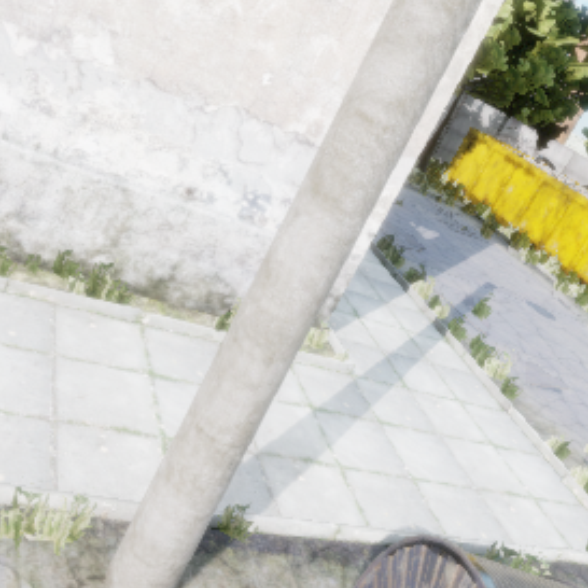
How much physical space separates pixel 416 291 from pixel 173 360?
7348 mm

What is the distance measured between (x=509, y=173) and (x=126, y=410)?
2436 cm

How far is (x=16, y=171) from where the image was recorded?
24.8 ft

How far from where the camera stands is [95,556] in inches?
196

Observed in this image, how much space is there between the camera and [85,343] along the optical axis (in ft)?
23.9

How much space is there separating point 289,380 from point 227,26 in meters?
4.13

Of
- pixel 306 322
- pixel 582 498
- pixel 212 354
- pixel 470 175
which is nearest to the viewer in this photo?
pixel 306 322

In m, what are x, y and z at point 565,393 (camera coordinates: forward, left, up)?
(12.97, -5.20, -1.90)

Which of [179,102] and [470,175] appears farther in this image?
[470,175]

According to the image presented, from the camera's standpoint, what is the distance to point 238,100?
25.8 ft

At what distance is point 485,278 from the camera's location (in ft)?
59.8

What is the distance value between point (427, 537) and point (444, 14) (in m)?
2.73

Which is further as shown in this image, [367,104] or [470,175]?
[470,175]

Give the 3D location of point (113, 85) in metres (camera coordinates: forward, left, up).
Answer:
(7.40, 1.90, 2.20)

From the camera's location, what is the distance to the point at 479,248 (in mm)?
21449

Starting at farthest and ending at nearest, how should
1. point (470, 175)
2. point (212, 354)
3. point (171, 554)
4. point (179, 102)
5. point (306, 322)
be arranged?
1. point (470, 175)
2. point (212, 354)
3. point (179, 102)
4. point (171, 554)
5. point (306, 322)

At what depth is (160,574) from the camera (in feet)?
15.1

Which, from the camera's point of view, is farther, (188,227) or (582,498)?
(582,498)

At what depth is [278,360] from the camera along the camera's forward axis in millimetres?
3984

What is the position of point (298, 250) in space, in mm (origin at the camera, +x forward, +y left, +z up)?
(3748, -28, 231)

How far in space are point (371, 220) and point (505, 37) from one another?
18722mm

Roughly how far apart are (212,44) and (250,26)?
1.50ft

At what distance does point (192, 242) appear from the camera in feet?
28.1
